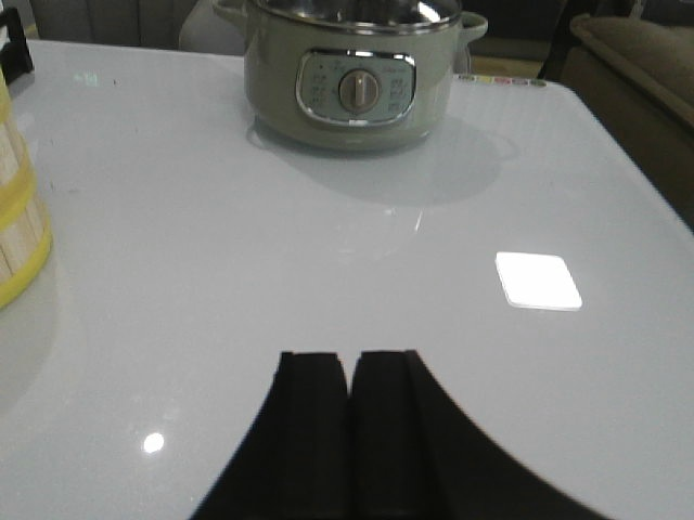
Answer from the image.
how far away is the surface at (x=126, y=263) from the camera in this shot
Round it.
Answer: 43 cm
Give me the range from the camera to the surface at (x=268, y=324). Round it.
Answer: 39 cm
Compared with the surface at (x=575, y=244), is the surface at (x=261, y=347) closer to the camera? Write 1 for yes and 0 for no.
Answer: 1
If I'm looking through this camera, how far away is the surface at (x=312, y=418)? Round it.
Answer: 9 cm
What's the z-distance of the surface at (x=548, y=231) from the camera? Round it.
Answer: 52 cm
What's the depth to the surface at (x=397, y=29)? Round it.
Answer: 52 cm
